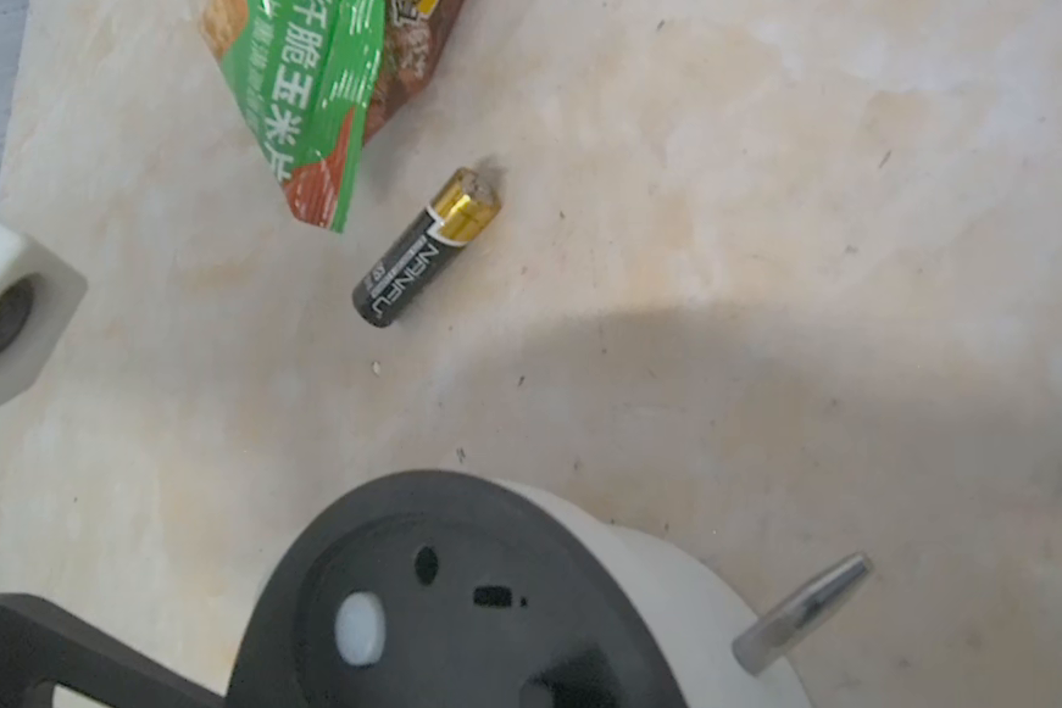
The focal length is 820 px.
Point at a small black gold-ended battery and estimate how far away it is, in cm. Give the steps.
Location: (446, 226)
Opposite edges: (365, 320), (487, 180)
Apparent span = √((487 - 365)² + (320 - 180)²) = 186 px
Real span ≈ 5.1 cm
Depth = focal length × real span / apparent span = 820 × 5.1 / 186 = 22.5 cm
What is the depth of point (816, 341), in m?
0.149
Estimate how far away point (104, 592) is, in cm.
33.3
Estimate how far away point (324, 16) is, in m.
0.196
